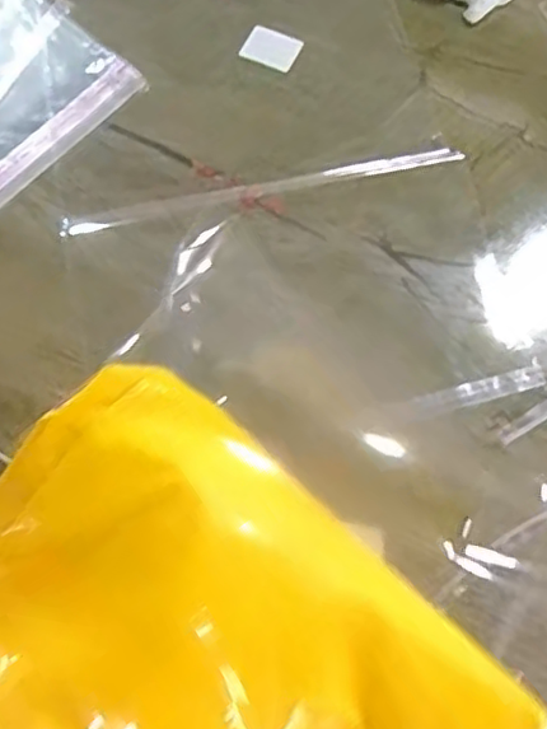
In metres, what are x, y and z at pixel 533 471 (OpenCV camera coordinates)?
(0.145, 0.059, 0.430)

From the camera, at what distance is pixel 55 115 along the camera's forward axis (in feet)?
1.666

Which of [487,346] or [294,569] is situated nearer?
[294,569]

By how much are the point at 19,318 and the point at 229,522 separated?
254 mm

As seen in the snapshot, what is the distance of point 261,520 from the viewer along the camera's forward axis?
278 mm

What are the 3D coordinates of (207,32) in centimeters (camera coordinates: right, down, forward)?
(-4.8, -24.4, 53.3)

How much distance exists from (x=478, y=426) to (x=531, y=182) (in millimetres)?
172

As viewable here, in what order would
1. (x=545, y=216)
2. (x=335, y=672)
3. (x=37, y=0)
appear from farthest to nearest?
(x=37, y=0) > (x=545, y=216) > (x=335, y=672)

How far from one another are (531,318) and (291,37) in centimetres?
26.4

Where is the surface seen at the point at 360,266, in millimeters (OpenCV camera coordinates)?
(54, -61, 464)

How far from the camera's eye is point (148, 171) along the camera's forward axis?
49.8 centimetres

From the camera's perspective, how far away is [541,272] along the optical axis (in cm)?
47.0

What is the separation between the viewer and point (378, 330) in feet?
1.478

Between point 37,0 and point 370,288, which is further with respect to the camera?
point 37,0

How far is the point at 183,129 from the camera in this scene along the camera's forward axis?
50.9 cm

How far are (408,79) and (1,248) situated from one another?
11.85 inches

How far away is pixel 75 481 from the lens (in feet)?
0.928

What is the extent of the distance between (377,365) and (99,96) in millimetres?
272

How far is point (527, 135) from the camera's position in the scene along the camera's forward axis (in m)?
0.500

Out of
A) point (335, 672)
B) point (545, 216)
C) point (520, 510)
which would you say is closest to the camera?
point (335, 672)

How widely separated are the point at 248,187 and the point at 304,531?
275mm

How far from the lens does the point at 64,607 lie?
277 mm

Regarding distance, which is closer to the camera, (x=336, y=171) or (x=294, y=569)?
(x=294, y=569)
